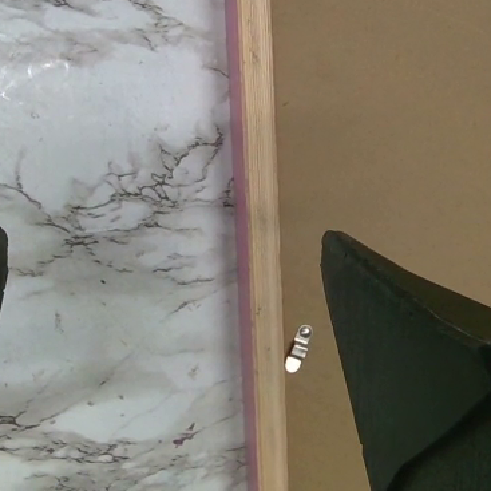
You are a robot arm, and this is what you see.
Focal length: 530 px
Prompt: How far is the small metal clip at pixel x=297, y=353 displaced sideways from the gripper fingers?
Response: 6 cm to the right

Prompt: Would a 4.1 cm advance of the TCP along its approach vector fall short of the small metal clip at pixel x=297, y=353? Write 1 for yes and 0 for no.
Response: 0

